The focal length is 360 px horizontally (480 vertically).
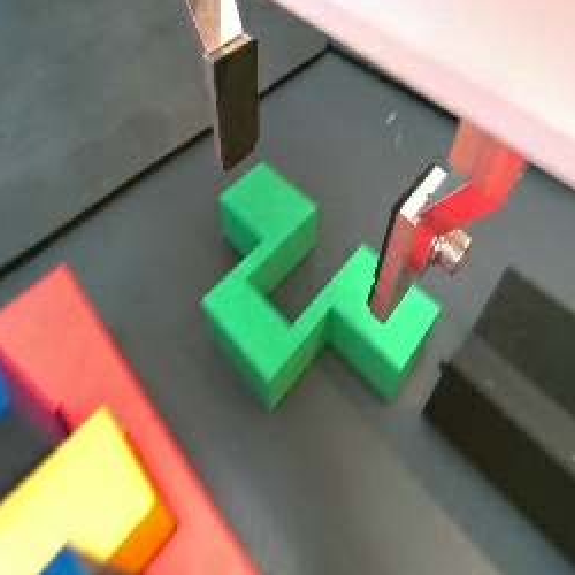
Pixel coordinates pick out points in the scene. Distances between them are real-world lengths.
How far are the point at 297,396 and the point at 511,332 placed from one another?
0.455 feet

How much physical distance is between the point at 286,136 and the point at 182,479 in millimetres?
275

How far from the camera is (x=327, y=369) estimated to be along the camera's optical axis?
0.772ft

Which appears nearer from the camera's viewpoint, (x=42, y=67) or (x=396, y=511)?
(x=396, y=511)

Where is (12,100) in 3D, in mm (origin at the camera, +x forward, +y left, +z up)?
(269, 210, 108)

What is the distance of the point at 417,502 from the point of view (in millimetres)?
196

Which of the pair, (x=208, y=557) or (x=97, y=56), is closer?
(x=208, y=557)

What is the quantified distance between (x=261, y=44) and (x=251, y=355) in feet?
0.943

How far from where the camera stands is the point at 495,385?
8.77 inches

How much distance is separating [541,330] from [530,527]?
8.5 cm

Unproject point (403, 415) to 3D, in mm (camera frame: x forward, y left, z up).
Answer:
(221, -71, -59)

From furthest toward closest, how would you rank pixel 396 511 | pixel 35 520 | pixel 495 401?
1. pixel 396 511
2. pixel 495 401
3. pixel 35 520

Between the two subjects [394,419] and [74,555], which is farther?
[394,419]

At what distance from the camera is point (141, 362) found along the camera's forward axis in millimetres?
237

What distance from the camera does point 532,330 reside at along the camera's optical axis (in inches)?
8.75

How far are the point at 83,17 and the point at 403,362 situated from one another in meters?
0.321

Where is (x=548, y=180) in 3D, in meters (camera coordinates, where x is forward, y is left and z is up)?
(0.329, -0.237, 0.073)

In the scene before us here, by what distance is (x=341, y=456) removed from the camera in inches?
8.20

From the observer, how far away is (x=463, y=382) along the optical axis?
18.2cm

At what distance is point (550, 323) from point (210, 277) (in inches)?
8.84

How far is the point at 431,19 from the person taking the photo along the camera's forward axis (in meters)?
0.062

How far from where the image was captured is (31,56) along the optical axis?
27.4 cm

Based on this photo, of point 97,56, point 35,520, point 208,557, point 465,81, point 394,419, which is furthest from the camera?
point 97,56
